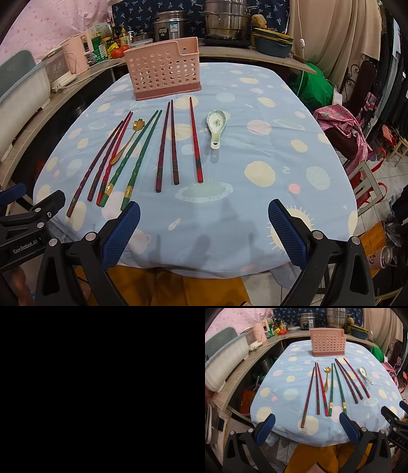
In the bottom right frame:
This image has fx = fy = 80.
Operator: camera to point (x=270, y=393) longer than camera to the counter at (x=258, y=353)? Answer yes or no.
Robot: no
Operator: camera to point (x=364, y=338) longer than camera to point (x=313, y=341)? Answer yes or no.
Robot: yes
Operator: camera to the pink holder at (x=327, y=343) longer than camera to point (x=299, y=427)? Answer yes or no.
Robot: yes
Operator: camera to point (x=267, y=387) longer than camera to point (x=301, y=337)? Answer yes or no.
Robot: no
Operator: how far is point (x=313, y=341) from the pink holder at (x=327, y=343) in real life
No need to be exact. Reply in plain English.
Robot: The direct distance between the pink holder at (x=327, y=343) and point (x=313, y=341) works out to 70 mm.
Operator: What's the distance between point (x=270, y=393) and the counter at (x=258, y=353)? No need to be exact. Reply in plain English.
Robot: The straight-line distance between point (x=270, y=393) and the counter at (x=258, y=353) is 311 mm.
